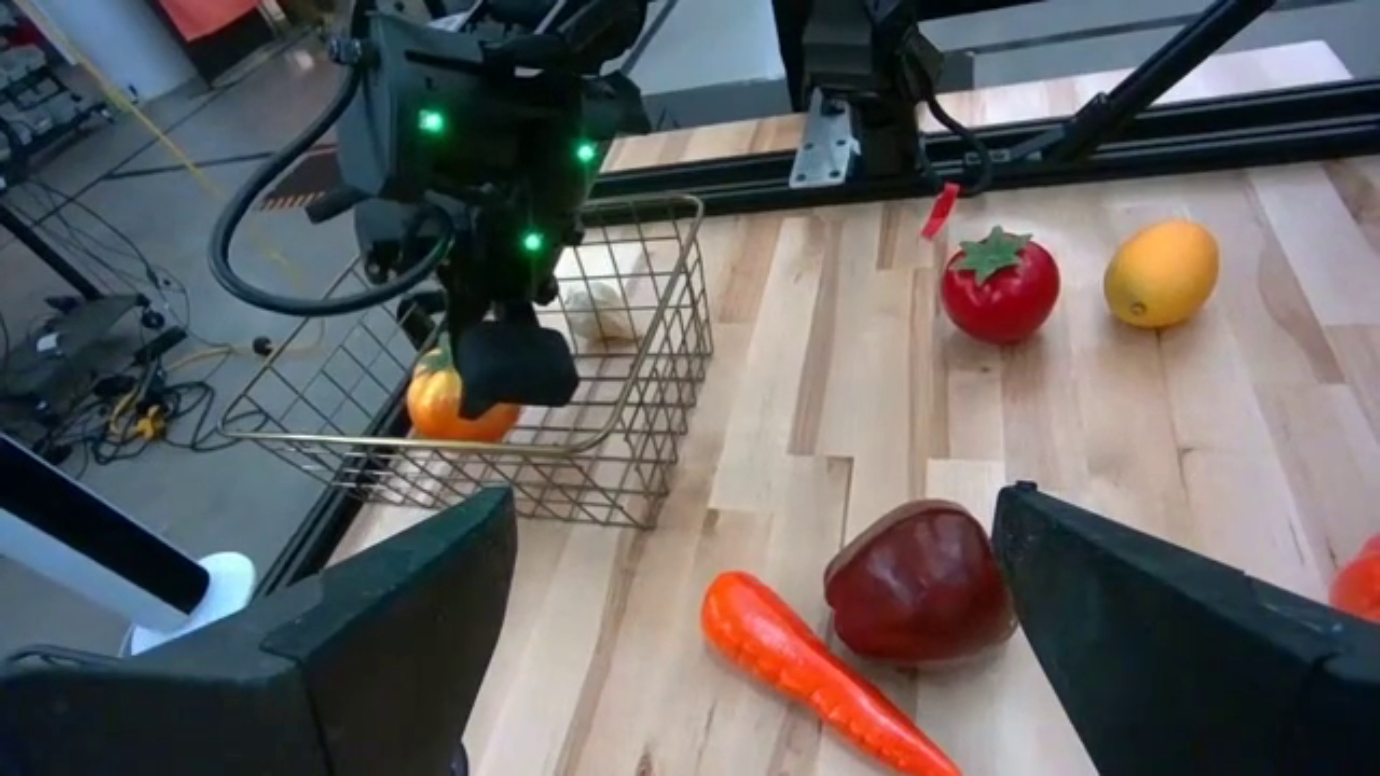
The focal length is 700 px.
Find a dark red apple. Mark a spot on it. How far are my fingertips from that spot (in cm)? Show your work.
Where the fingertips would meet: pixel (760, 516), depth ≈ 11.0 cm
Dark red apple: pixel (917, 596), depth ≈ 30.3 cm
Forward = object depth - fingertip depth = 30.3 - 11.0 = 19.3 cm
Right of the fingertips ≈ 8.6 cm
Down from the fingertips ≈ 6.9 cm
Distance = √(forward² + right² + down²) = √(19.3² + 8.6² + 6.9²) = 22.2 cm
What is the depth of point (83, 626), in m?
1.735
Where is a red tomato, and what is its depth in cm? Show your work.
Position in the image: (999, 287)
Edge pixels: (966, 330), (1034, 243)
Apparent span = √((1034 - 966)² + (330 - 243)²) = 110 px
Actual span ≈ 6.6 cm
Depth = focal length × actual span / apparent span = 700 × 6.6 / 110 = 42.0 cm
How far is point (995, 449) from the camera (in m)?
0.415
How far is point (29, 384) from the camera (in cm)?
248.6
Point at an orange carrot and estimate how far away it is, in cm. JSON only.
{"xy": [760, 632], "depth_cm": 34.0}
